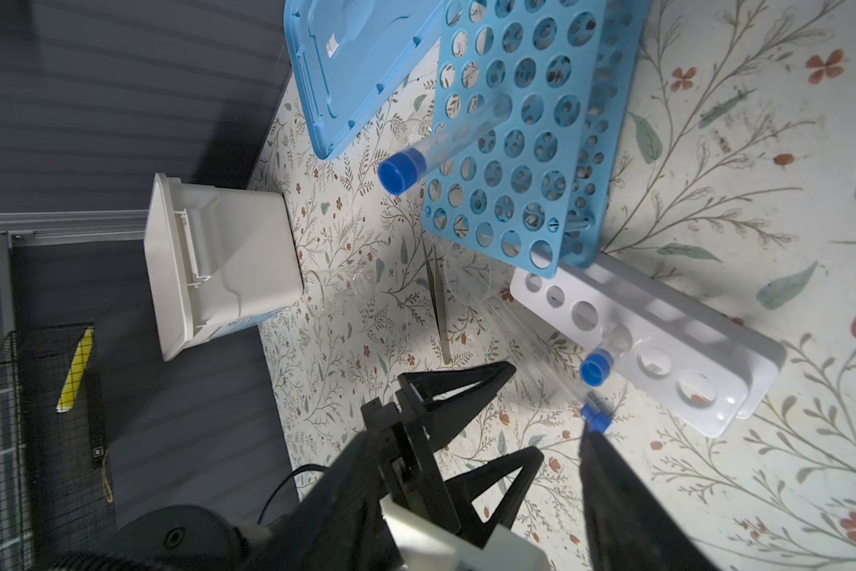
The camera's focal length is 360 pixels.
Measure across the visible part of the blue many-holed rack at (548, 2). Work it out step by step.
True span ≈ 13.4 cm
Edges: (437, 88), (625, 108)
Span in pixels = √((625 − 437)² + (108 − 88)²) = 189 px
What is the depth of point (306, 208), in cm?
59.5
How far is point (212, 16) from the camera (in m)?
0.505
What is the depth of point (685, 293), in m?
0.225
